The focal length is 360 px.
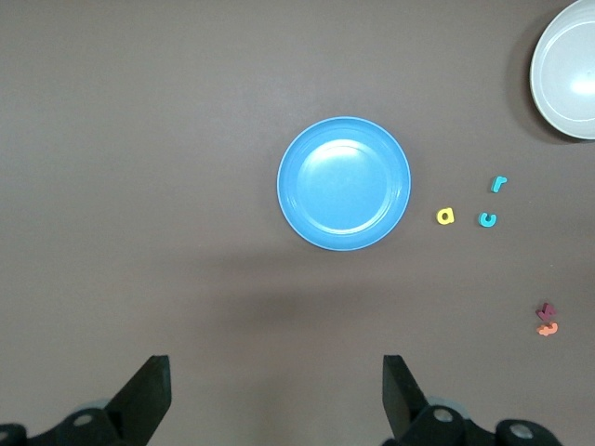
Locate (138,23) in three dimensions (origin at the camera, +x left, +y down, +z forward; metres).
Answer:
(0.235, -0.295, 0.517)

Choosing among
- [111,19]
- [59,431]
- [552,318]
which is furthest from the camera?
[552,318]

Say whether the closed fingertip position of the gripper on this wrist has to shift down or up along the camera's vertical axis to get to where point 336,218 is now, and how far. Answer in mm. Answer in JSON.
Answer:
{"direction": "up", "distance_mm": 75}

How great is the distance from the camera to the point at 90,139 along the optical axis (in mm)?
542

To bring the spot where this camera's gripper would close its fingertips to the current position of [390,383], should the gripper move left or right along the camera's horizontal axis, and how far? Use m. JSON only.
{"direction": "right", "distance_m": 0.045}

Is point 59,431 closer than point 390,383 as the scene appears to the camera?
Yes

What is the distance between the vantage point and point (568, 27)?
514 millimetres

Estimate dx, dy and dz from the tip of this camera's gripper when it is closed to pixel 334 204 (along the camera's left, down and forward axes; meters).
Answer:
(-0.062, -0.096, 0.388)

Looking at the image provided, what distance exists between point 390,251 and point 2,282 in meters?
0.626

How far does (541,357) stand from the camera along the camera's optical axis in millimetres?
605

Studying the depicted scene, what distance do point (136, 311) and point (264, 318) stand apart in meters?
0.210

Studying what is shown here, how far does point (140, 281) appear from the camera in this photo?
57.8 centimetres

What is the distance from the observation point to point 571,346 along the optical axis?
0.602m

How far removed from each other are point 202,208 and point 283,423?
393 mm

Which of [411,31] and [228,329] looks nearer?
[411,31]

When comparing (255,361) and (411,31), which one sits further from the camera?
(255,361)

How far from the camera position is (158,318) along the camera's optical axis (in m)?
0.587

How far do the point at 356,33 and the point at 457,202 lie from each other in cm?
29.6

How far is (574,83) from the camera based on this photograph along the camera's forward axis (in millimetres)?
529

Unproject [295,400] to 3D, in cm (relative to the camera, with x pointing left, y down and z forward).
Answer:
(0.9, 29.5, 61.2)

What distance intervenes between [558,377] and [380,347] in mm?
313

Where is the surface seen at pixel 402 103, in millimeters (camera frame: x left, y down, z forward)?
(-152, -185, 538)

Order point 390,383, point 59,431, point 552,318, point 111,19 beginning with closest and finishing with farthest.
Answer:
1. point 59,431
2. point 390,383
3. point 111,19
4. point 552,318

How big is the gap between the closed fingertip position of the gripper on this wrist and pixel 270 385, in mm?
490

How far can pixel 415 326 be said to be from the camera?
594 millimetres

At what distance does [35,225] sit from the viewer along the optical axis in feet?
1.843

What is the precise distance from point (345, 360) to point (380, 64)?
47.2 cm
